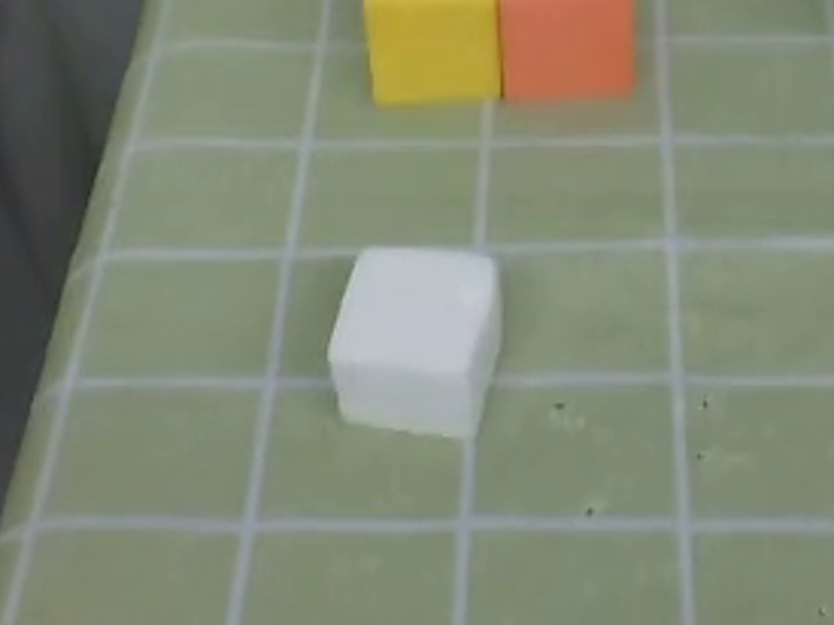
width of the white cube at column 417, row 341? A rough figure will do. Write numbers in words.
Four centimetres
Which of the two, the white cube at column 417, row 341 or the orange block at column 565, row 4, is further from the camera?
The orange block
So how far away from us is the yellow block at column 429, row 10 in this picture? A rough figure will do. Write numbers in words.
Forty-nine centimetres
